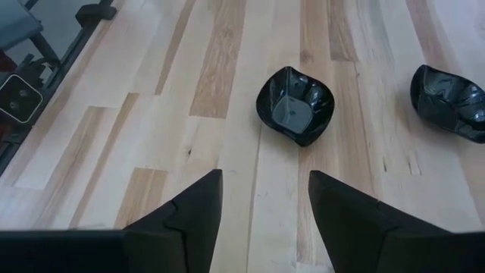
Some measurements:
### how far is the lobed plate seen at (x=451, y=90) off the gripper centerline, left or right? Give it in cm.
Looks like 23.6 cm to the right.

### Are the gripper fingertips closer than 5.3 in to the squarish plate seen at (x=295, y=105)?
no

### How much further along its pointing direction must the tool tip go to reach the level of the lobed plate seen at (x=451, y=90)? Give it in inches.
Roughly 7.7 in ahead of the tips.

